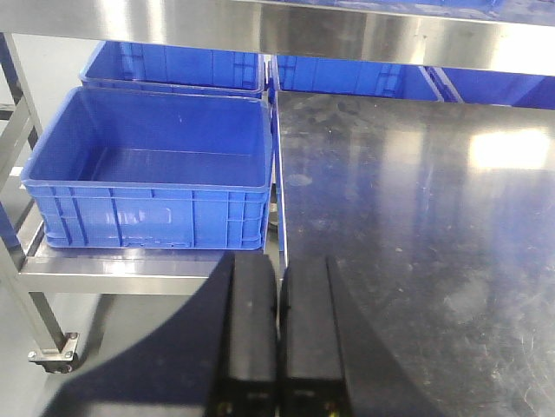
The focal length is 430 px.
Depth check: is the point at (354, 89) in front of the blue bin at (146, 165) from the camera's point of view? no
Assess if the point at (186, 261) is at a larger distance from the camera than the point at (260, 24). yes
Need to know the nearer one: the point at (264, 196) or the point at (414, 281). the point at (414, 281)
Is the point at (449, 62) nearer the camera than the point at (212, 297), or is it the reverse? the point at (212, 297)
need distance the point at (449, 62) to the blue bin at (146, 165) 70.9 centimeters
